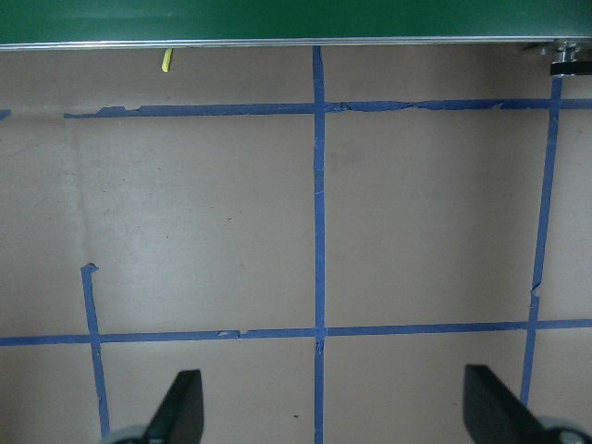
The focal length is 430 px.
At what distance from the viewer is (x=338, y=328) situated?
1.578 ft

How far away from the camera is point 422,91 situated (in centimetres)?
43.0

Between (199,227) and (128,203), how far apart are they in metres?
0.076

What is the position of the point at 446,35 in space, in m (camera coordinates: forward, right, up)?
(0.350, 0.120, 0.152)

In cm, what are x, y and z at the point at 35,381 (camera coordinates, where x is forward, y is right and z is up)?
(48.3, -30.0, -18.2)

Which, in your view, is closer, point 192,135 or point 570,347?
point 192,135

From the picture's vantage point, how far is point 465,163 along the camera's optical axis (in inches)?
17.58

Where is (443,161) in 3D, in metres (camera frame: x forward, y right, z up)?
(0.446, 0.150, 0.062)

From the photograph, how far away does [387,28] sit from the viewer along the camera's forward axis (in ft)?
1.141

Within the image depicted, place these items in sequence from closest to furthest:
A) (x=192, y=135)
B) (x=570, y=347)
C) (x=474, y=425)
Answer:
(x=474, y=425)
(x=192, y=135)
(x=570, y=347)

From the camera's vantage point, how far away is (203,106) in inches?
16.77

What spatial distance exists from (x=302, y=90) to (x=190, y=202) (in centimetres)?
16.2

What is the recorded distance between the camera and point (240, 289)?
468mm

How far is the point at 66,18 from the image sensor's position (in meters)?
0.339

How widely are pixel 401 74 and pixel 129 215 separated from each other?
313 millimetres

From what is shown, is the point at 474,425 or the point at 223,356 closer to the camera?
the point at 474,425

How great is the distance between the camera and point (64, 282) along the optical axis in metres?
0.460

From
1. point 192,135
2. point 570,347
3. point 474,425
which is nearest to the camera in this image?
point 474,425

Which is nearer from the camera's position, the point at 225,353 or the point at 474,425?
the point at 474,425

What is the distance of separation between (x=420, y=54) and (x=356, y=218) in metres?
0.176

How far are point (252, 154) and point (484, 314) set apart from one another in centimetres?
31.4

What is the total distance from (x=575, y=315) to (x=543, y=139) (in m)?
0.208

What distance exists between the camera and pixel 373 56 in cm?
42.1
